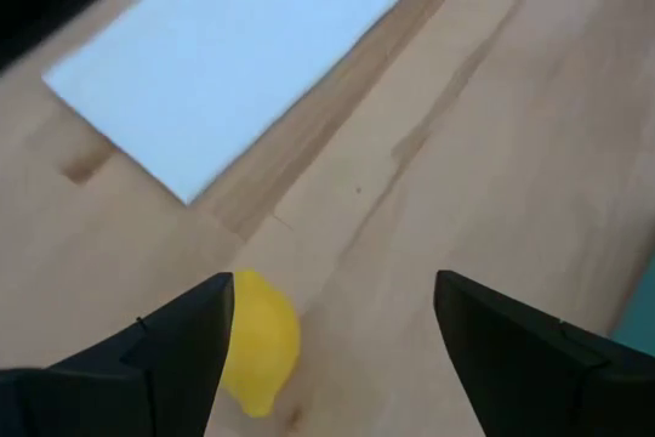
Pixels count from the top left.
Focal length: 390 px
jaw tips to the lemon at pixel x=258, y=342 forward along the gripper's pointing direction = 38 mm
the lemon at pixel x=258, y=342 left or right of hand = Left
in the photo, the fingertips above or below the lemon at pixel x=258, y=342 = Above
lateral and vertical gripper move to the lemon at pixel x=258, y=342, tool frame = Left by 26 mm / down by 48 mm
